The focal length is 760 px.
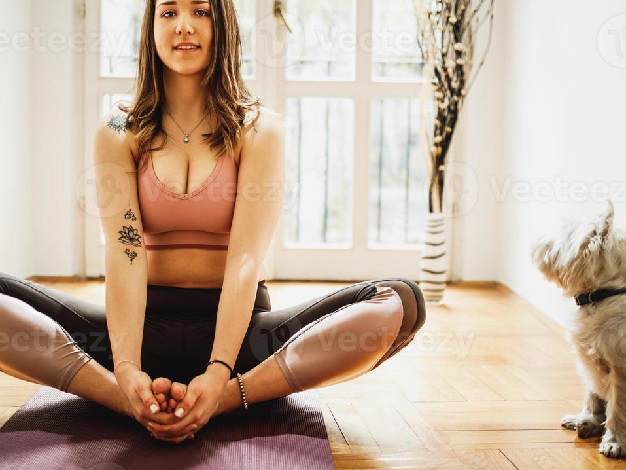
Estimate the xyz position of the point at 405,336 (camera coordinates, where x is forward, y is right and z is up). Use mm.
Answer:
(1756, 214, -234)

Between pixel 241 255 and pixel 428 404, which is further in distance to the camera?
pixel 428 404

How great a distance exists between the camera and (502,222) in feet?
12.3

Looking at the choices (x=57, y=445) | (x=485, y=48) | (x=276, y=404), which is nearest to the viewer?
(x=57, y=445)

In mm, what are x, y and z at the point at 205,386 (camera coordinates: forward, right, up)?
(1554, -219, -307)

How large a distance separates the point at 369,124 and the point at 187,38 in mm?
2117

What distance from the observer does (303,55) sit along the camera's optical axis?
3767 millimetres

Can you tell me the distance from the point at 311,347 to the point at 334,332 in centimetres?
6

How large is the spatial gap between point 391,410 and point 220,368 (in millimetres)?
558

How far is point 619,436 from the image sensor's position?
65.1 inches

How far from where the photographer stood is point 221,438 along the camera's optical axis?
5.34 ft

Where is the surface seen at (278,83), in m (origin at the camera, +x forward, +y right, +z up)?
(3.76, -0.17, 0.75)

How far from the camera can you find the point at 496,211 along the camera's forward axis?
3.80 meters

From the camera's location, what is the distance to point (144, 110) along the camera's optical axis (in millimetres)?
1817

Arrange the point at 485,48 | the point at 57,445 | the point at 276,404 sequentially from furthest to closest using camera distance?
the point at 485,48 → the point at 276,404 → the point at 57,445

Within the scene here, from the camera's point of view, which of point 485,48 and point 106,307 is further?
point 485,48

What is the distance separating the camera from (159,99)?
1842 mm

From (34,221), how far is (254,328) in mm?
2323

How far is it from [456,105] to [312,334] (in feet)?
6.36

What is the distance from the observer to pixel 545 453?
5.42 ft

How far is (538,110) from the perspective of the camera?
3.17 meters

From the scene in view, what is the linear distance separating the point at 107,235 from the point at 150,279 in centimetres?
18

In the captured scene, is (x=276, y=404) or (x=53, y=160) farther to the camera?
(x=53, y=160)
